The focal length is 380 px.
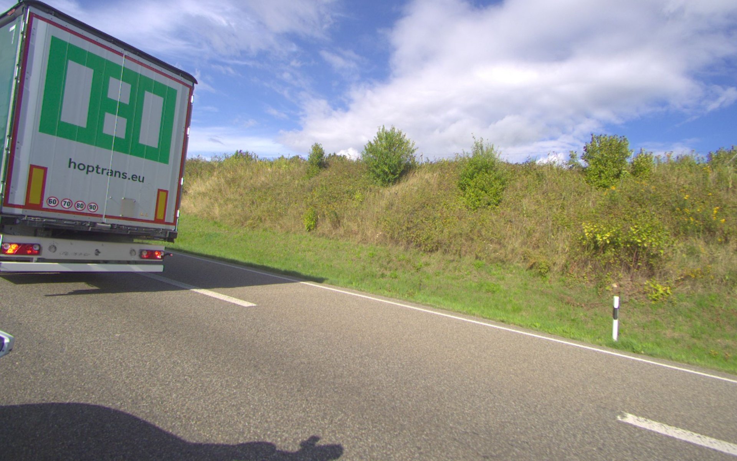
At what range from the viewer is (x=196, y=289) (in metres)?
7.91

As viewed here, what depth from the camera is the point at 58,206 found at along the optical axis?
18.9 feet

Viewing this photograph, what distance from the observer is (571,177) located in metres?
19.1

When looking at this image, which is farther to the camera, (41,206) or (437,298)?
(437,298)

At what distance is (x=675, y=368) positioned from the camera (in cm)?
654

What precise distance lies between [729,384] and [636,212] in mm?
7515

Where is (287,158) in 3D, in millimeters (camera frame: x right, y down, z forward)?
(-7479, -7171, 34398)

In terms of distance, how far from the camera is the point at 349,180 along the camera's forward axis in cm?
2370

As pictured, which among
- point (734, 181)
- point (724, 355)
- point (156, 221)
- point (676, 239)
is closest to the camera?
point (156, 221)

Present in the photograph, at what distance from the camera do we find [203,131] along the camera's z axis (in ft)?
23.8

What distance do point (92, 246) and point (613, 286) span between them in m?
14.1

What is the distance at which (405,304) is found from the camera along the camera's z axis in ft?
31.7

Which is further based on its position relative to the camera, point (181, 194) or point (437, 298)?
point (437, 298)

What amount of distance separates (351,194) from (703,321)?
16.6m

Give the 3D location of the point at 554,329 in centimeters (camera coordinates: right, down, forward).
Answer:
(443, 205, 910)

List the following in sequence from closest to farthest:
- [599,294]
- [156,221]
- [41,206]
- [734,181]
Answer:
[41,206], [156,221], [599,294], [734,181]

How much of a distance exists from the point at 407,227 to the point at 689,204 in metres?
10.8

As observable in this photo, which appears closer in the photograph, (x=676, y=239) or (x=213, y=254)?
(x=676, y=239)

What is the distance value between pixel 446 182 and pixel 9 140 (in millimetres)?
18227

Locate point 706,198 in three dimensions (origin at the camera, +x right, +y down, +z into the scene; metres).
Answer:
(12.93, -1.56, 14.58)

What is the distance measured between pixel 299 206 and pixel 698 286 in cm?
1746

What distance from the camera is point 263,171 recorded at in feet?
99.4

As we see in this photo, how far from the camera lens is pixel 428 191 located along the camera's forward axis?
18.6m
